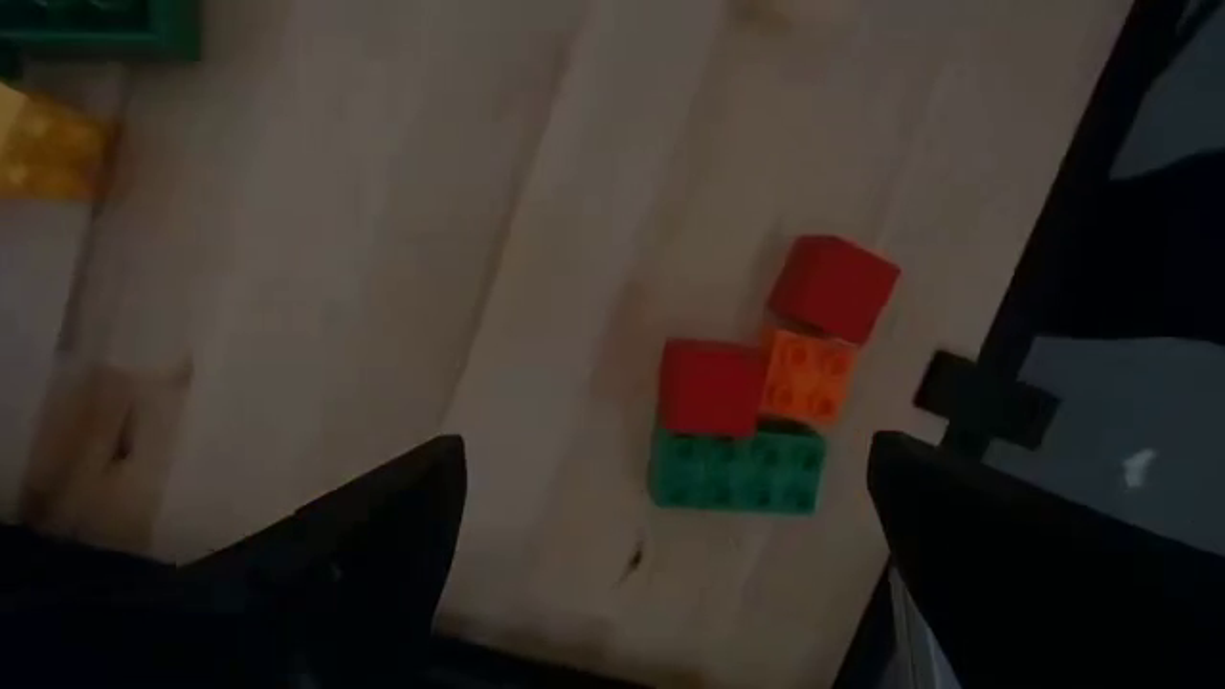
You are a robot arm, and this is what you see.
Along the image's vertical axis, the long green plastic brick at pixel [755, 475] is displaced from the red block at pixel [835, 280] in this direction: down.
Toward the long green plastic brick at pixel [755, 475], the orange block at pixel [810, 360] must move in the image in this vertical direction: down.
Horizontal centring requires the orange block at pixel [810, 360] to move toward the left.
